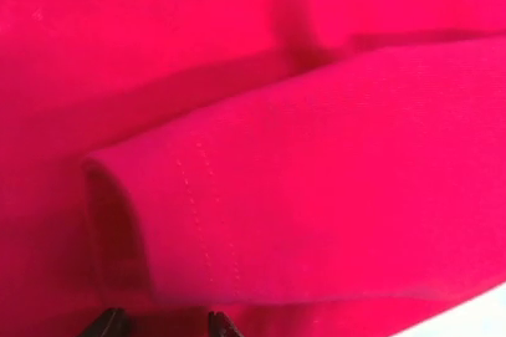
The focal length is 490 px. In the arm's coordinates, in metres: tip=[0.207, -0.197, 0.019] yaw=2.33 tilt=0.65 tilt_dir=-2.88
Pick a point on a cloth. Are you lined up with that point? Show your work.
Cloth: pixel (310, 137)
Where the gripper would land if it went straight down: (160, 314)
Offset right in the image ≈ 0.043 m
Offset up in the image ≈ 0.054 m
Image right, in the arm's axes = (cos(yaw), sin(yaw)) = (cos(2.33), sin(2.33)) = (-0.688, 0.725)
Image up, in the arm's axes = (-sin(yaw), cos(yaw)) = (-0.725, -0.688)
Move = offset right · image right + offset up · image up = 0.043 · (-0.688, 0.725) + 0.054 · (-0.725, -0.688) = (-0.069, -0.006) m
Goal = tip + move = (0.207, -0.197) + (-0.069, -0.006) = (0.138, -0.203) m
Distance to move = √((-0.069)² + (-0.006)²) = 0.069 m
Lined up (within 0.02 m)? 0.069 ≥ 0.02, so no
